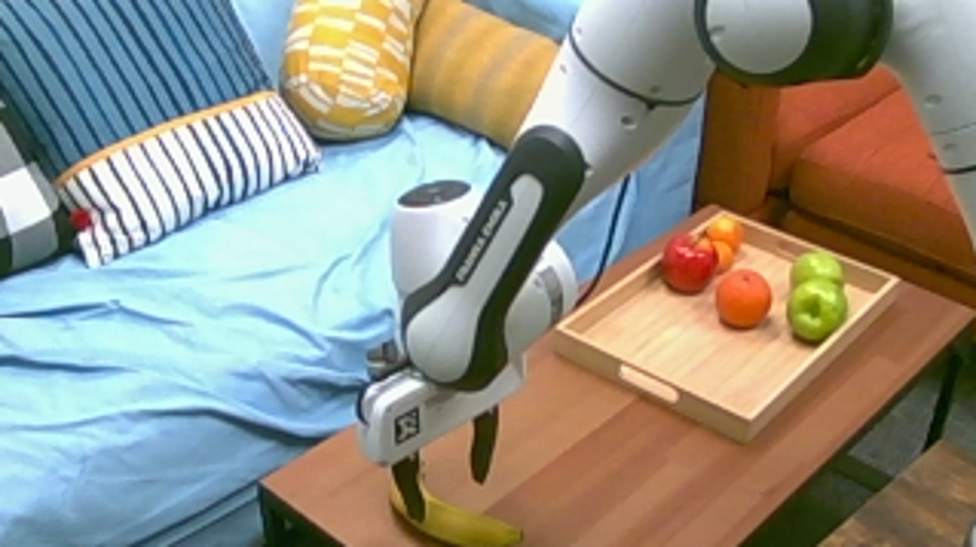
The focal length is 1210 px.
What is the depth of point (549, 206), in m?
0.91
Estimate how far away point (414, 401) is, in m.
1.15
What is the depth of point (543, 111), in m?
0.91
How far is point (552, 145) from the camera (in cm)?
89.5
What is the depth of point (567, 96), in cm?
90.0
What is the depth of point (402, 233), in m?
1.08
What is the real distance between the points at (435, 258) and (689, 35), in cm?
32.8
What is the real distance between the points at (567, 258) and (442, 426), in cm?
22.5
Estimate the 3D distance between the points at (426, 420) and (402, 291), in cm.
13.7
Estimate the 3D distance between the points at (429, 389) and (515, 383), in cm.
12.3
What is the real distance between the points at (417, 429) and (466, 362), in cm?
19.5
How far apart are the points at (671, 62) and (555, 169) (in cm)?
11.4
